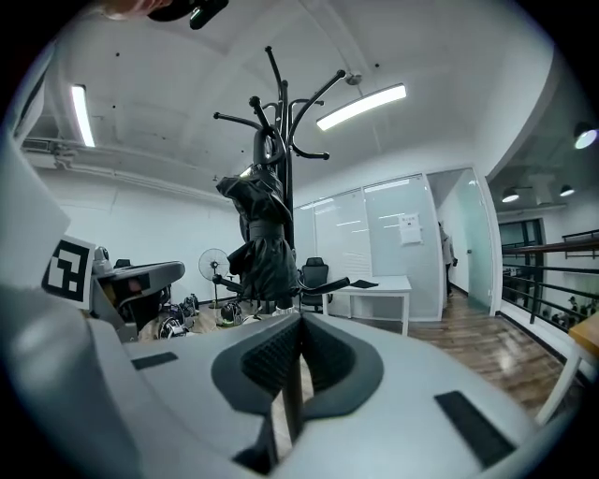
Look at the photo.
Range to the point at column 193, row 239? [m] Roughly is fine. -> 3.1 meters
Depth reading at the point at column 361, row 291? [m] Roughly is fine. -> 1.5 meters
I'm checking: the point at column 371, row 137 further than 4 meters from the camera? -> no
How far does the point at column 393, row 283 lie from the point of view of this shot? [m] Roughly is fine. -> 1.5 meters
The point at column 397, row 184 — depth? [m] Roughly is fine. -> 2.1 meters
